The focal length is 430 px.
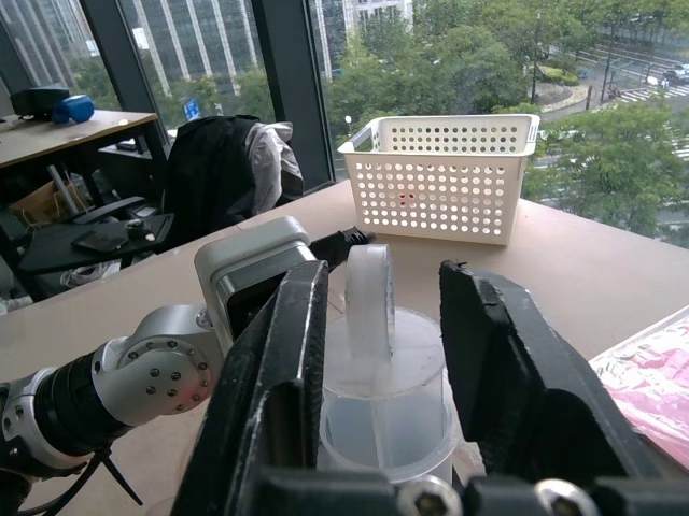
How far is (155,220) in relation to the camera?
1.175 m

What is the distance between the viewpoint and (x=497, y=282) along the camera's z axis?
0.260 feet

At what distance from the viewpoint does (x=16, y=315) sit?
1.958 feet

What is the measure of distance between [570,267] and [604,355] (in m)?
0.156

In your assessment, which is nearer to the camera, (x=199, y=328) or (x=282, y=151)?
(x=199, y=328)

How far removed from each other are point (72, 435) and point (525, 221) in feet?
1.751

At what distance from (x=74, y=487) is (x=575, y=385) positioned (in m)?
0.322

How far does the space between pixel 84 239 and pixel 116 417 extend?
1.055 metres

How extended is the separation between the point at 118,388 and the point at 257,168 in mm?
844

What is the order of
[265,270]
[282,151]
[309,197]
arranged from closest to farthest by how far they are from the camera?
[265,270] < [309,197] < [282,151]

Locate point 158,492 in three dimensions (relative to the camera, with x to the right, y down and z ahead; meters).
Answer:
(-0.142, 0.183, 0.331)

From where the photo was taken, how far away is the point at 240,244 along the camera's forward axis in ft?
0.575

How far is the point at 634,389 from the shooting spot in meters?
0.306

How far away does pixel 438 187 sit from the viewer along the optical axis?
0.539 meters

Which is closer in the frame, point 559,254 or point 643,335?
point 643,335

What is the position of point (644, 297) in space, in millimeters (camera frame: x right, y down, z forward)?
(295, 36, 409)

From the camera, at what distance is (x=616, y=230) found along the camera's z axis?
0.509 meters

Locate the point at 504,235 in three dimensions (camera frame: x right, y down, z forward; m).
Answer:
(0.202, -0.030, 0.523)

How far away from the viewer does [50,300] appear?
619 millimetres

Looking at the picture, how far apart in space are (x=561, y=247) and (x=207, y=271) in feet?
1.502

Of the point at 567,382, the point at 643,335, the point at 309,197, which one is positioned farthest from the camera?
the point at 309,197

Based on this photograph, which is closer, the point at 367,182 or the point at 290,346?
the point at 290,346

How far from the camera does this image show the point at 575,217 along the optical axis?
547mm
